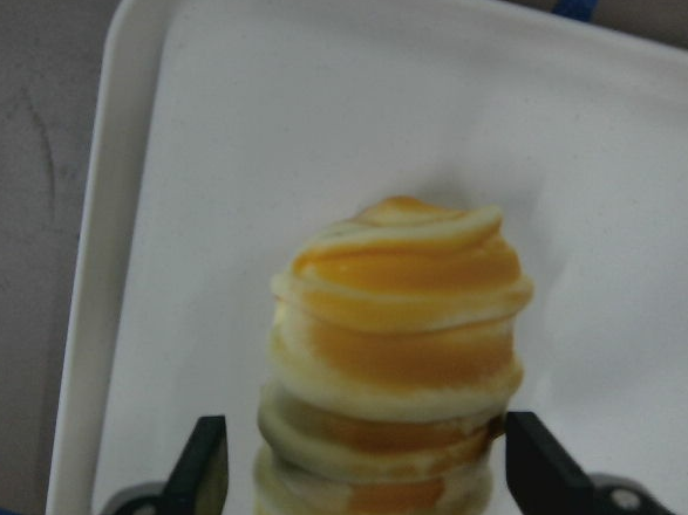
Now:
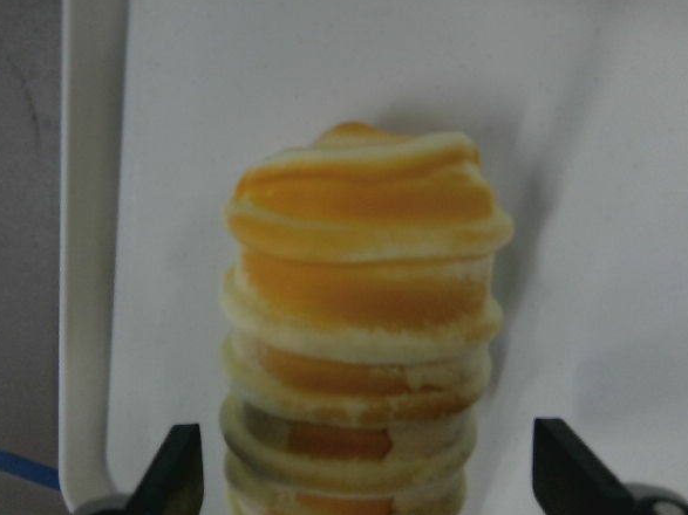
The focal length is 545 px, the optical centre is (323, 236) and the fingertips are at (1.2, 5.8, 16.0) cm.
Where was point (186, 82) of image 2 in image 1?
[213, 143]
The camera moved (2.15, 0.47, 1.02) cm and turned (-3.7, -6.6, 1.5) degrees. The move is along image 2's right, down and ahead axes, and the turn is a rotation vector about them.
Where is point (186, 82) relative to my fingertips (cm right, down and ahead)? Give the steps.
Match in image 1: (213, 143)
Lens distortion: small
With the camera's turn undone = (213, 143) rotated by (3.7, 6.6, -1.5) degrees = (273, 110)
Shift in x = 273 − 186 = 87 px
Pixels from centre = 273 − 323 = -50 px
Depth = (focal length × move right − pixels from centre × move ahead) / shift = (545 × 2.15 − (-50) × 1.02) / 87 = (1171.75 − (-51)) / 87 = 1222.75 / 87 = 14.1 cm
Right of the camera = (x − centre x) × depth / focal length = (186 − 323) × 14.1 / 545 = -3.5 cm
Down from the camera = (y − centre y) × depth / focal length = (82 − 236) × 14.1 / 545 = -4.0 cm
From the fingertips = (right, down, depth) − fingertips = (-3.5, -4.0, 14.1) − (1.2, 5.8, 16.0) = (-4.7, -9.8, -1.9) cm
Would closing now pinch that exact spot? no
